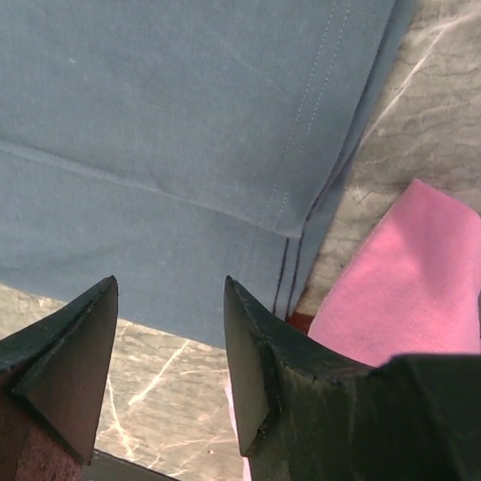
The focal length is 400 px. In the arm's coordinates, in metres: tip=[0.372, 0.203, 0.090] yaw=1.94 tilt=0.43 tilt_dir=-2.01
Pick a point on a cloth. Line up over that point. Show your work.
Cloth: pixel (51, 145)
Where the gripper would land: (217, 200)
Error right in the image ≈ -0.096 m
Error up in the image ≈ 0.022 m
Image right, in the arm's axes = (cos(yaw), sin(yaw)) = (cos(1.94), sin(1.94)) = (-0.361, 0.933)
Image up, in the arm's axes = (-sin(yaw), cos(yaw)) = (-0.933, -0.361)
Move = error right * image right + error up * image up = -0.096 * (-0.361, 0.933) + 0.022 * (-0.933, -0.361) = (0.014, -0.098) m
Target = tip + move = (0.372, 0.203) + (0.014, -0.098) = (0.386, 0.105) m
Length of the move = sqrt(0.014^2 + (-0.098)^2) = 0.099 m
Lined up to begin with (within 0.02 m)? 0.099 >= 0.02, so no
